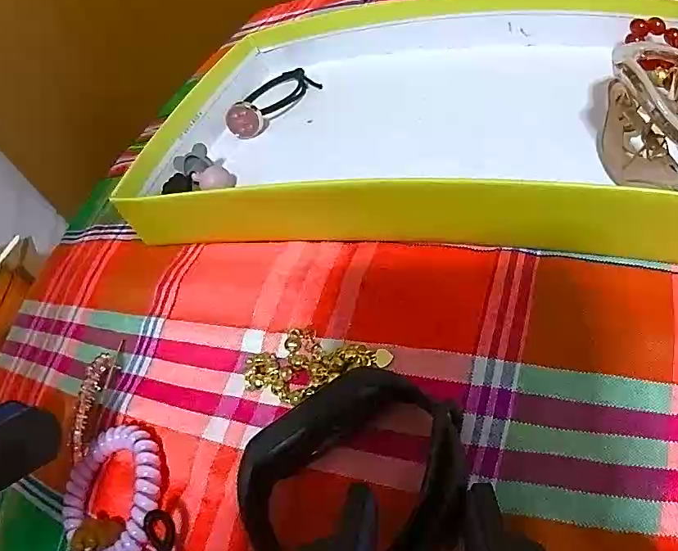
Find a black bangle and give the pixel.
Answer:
(289, 447)

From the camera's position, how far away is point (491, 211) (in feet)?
0.487

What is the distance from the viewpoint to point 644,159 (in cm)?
14.6

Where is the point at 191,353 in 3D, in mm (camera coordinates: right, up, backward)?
(-57, -28, -185)

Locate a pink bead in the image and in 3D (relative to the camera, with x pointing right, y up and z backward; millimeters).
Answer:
[245, 120], at (-51, 82, -256)

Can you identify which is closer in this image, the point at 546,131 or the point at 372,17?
the point at 546,131

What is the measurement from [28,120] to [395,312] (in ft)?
3.417

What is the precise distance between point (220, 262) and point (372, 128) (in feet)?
0.296

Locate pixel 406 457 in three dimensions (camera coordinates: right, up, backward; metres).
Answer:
(0.018, -0.049, -0.130)

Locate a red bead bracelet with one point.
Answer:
(666,33)

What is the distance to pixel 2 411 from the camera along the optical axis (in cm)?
16.4

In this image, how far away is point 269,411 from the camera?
0.514 ft

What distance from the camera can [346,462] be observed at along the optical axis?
136mm

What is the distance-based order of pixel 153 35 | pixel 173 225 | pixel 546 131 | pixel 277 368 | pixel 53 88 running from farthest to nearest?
1. pixel 53 88
2. pixel 153 35
3. pixel 173 225
4. pixel 546 131
5. pixel 277 368

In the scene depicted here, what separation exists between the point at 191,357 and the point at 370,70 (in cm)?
17.9

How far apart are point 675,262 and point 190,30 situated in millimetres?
788

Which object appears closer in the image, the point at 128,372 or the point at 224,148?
the point at 128,372

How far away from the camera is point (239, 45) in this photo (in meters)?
0.289

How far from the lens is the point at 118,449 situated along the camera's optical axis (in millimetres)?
169

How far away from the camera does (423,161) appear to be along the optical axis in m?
0.200
